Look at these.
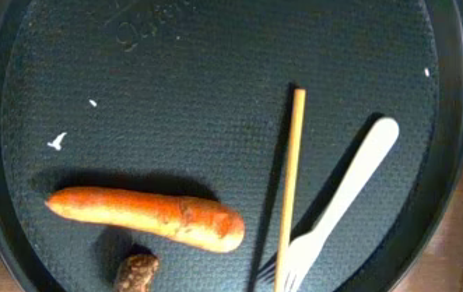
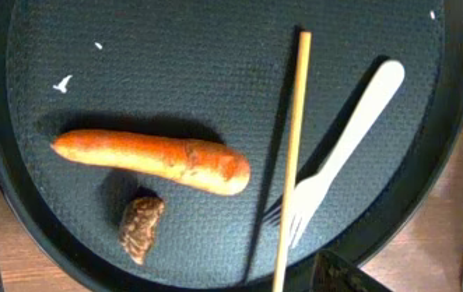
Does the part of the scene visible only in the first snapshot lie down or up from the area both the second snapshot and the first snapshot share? up
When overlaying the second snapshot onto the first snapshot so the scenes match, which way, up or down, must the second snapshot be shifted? down
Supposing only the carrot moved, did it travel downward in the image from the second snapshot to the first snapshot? yes
